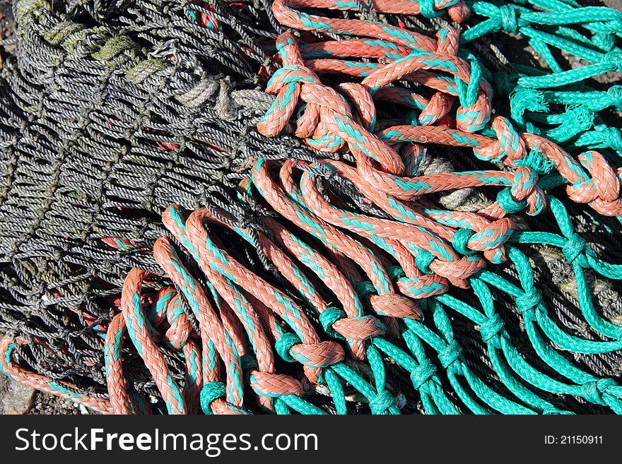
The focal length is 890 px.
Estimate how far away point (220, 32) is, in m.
0.67
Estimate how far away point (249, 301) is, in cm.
66.2
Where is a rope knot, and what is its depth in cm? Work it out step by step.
Pixel: (350, 325)
Edges: (319, 319), (384, 331)
Apparent size = √((384 - 319)² + (331 - 319)²) = 66 px
Actual size ≈ 4.8 cm
Depth = focal length × actual size / apparent size = 890 × 4.8 / 66 = 64.7 cm
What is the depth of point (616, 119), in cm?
76.8
